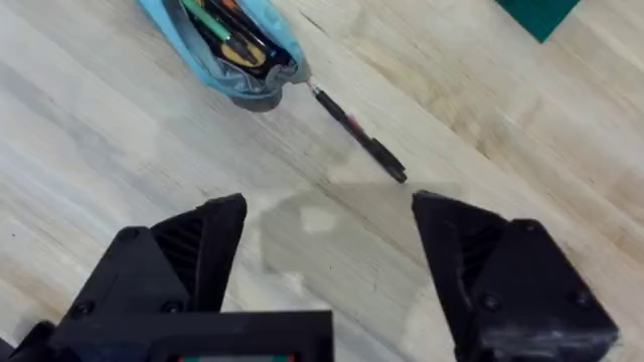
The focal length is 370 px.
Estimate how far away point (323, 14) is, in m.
0.386
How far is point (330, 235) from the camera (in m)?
0.385
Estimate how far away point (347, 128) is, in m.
0.384
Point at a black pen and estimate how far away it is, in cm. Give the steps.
Location: (357, 135)
Edges: (308, 81), (406, 179)
Size in the image = √((406 - 308)² + (179 - 81)²) = 139 px
Actual size ≈ 14.3 cm
Distance = focal length · actual size / size in the image = 370 · 14.3 / 139 = 38.1 cm
